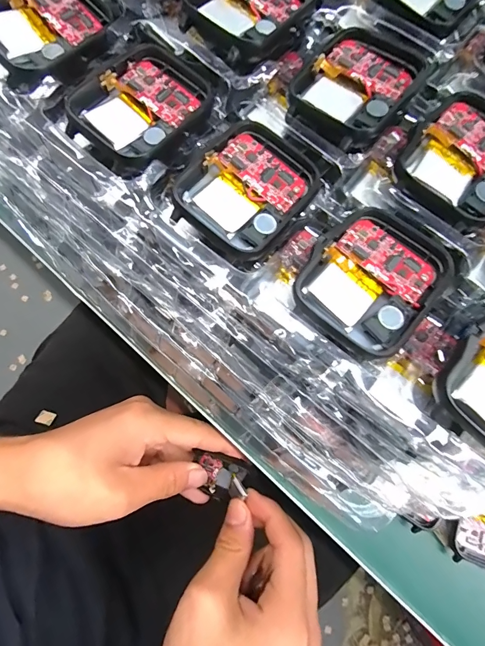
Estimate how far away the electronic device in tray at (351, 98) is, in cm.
12.2
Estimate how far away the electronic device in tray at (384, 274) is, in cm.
10.8
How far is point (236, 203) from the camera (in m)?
0.112
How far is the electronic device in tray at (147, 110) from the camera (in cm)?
12.0
